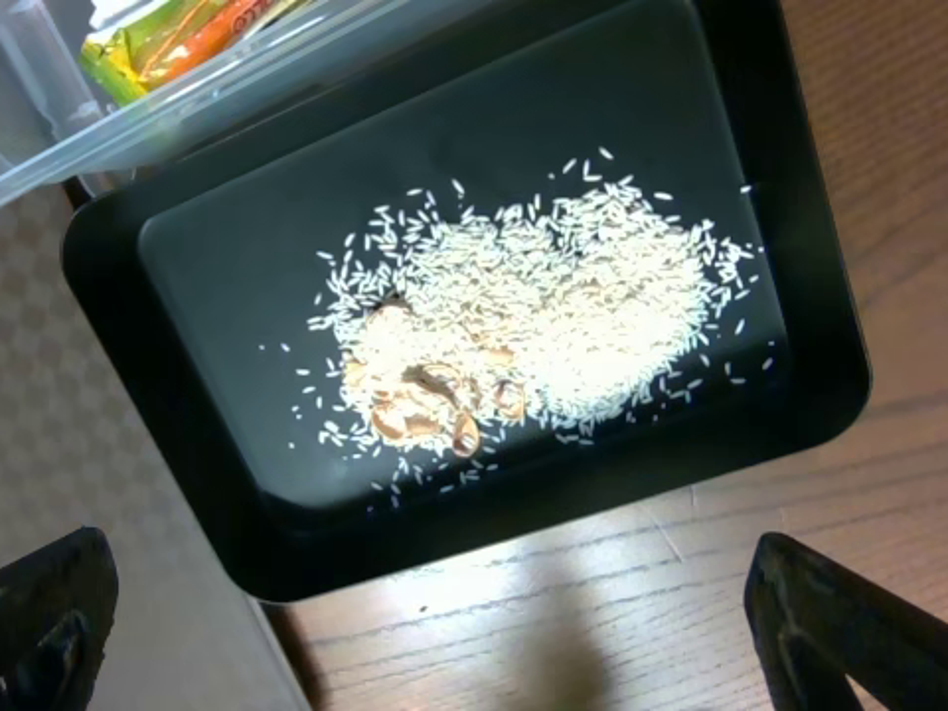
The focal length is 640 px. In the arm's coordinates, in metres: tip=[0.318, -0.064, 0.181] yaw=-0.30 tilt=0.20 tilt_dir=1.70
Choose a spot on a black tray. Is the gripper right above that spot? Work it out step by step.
Black tray: at (650, 78)
Spot straight below the gripper: (461, 326)
Offset right in the picture: about 0.070 m
Offset up in the picture: about 0.099 m
Picture right, in the arm's axes = (cos(yaw), sin(yaw)) = (cos(-0.30), sin(-0.30)) = (0.955, -0.296)
Picture up, in the arm's axes = (-sin(yaw), cos(yaw)) = (0.296, 0.955)
Move = offset right * picture right + offset up * picture up = 0.070 * (0.955, -0.296) + 0.099 * (0.296, 0.955) = (0.096, 0.074) m
Goal = tip + move = (0.318, -0.064) + (0.096, 0.074) = (0.414, 0.010) m
Distance to move = sqrt(0.096^2 + 0.074^2) = 0.121 m
Lined up (within 0.02 m)? 0.121 >= 0.02, so no
